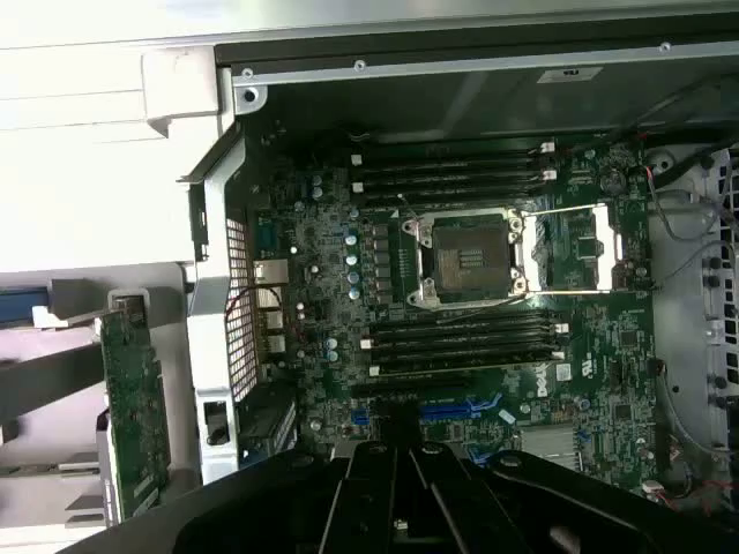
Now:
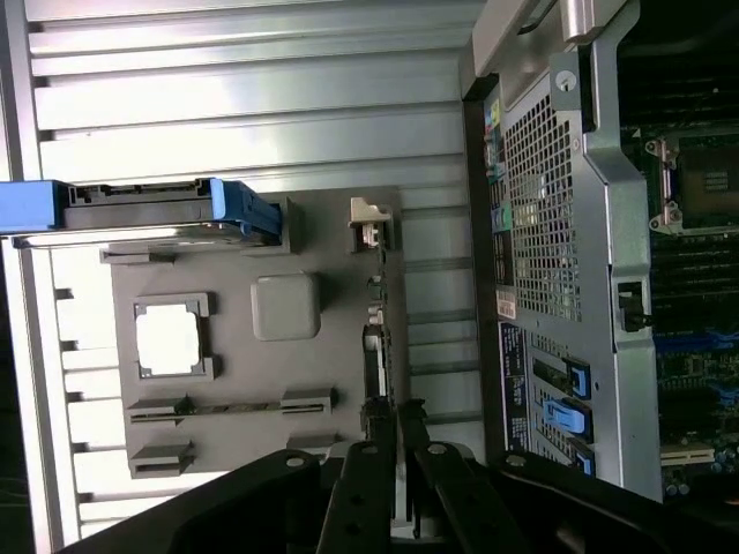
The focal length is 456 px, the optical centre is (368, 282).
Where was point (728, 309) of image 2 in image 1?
[486, 379]
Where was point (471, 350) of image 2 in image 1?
hidden
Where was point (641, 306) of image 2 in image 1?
[226, 422]
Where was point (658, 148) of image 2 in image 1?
[414, 228]
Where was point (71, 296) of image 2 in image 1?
out of view
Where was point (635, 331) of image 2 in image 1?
[221, 445]
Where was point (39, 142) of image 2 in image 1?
out of view
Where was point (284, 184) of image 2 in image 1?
[79, 260]
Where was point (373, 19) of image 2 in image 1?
hidden
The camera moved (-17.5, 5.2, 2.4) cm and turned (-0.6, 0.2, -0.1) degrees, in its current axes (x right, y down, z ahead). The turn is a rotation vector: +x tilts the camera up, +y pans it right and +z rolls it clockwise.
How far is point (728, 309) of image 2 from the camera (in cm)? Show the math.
Match in image 1: (486, 379)
Lens distortion: small
Without the rotation = (486, 379) rotated by (0.6, -0.2, 0.1) degrees = (484, 374)
Parallax in x = 484 - 728 = -244 px
Pixels from centre = 484 - 368 = 116 px
Depth = (focal length × move right - pixels from centre × move ahead) / parallax = (456 × (-17.5) - 116 × 2.4) / (-244) = (-7980 - 278.4) / (-244) = -8258.4 / (-244) = 33.8 cm
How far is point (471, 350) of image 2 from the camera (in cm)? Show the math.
Match in image 1: hidden, so can't triangulate
Estimated depth ≈ 35.0 cm
